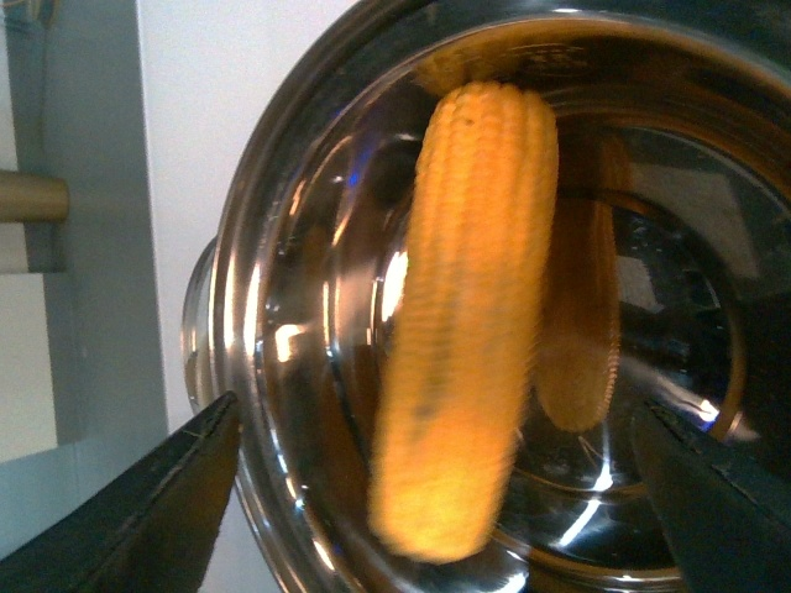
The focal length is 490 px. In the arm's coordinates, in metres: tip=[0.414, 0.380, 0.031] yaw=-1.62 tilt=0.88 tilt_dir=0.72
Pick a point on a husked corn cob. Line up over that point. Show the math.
Husked corn cob: pixel (449, 416)
Going straight down, the gripper lands at: (620, 377)
Offset right in the image ~ -0.032 m
Offset up in the image ~ -0.011 m
Image right, in the arm's axes = (cos(yaw), sin(yaw)) = (cos(-1.62), sin(-1.62)) = (-0.049, -0.999)
Image up, in the arm's axes = (-sin(yaw), cos(yaw)) = (0.999, -0.049)
Move = offset right * image right + offset up * image up = -0.032 * (-0.049, -0.999) + (-0.011) * (0.999, -0.049) = (-0.009, 0.033) m
Target = tip + move = (0.414, 0.380) + (-0.009, 0.033) = (0.405, 0.413) m
Length of the move = sqrt((-0.009)**2 + 0.033**2) = 0.034 m
Lined up already (within 0.02 m)? 0.034 >= 0.02, so no
